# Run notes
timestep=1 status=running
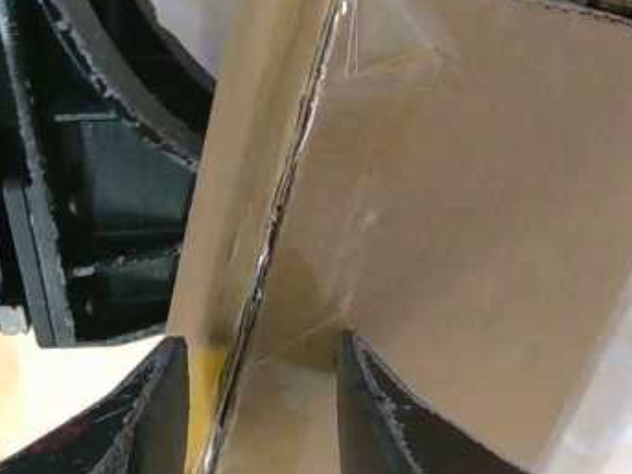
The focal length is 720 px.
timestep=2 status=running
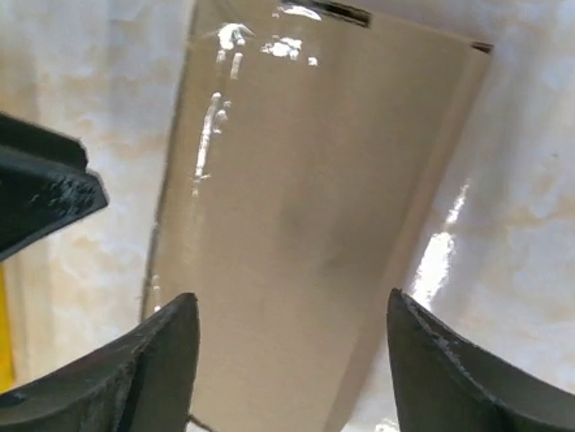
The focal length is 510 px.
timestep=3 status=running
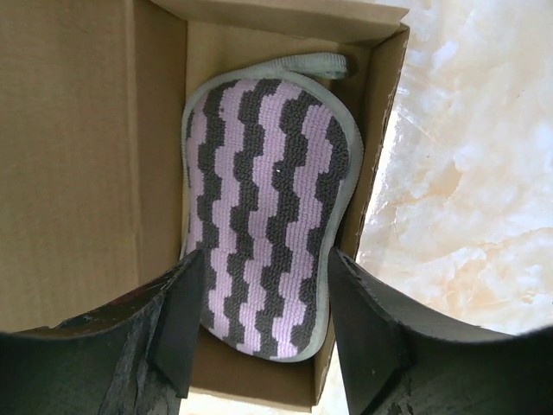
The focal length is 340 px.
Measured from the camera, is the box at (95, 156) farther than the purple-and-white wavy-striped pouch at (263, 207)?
no
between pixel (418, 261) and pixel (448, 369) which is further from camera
The more distant is pixel (418, 261).
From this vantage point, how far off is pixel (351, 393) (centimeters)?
Roughly 10.5 centimeters from the viewpoint.
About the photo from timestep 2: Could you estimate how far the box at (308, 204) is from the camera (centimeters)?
Depth: 17.0 centimeters.
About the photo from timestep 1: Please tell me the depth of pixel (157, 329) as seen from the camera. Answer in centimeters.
Somewhere near 19.1 centimeters.
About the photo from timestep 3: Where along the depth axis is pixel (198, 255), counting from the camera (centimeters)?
13.6 centimeters.
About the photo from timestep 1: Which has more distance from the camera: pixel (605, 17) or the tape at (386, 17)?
Pixel (605, 17) is deeper.
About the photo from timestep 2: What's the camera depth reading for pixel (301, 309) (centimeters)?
18.2 centimeters.
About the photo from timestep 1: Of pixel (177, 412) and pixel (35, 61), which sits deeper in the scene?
My answer is pixel (35, 61).
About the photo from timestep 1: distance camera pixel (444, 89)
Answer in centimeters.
Looks like 13.3 centimeters.
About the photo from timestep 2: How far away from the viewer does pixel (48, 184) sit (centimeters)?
18.5 centimeters or so.
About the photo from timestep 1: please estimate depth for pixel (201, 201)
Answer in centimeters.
16.2 centimeters or so.
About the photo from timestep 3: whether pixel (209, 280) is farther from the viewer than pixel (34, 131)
yes
